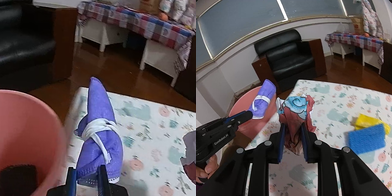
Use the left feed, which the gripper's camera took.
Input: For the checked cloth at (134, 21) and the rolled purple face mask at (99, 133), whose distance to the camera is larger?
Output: the checked cloth
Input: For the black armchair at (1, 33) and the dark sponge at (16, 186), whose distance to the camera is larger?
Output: the black armchair
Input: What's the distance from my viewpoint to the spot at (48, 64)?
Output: around 117.5 cm
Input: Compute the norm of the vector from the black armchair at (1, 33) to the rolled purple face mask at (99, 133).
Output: around 130.2 cm
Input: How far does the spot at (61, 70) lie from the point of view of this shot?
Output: around 129.0 cm
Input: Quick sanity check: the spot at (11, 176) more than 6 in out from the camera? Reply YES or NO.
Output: YES
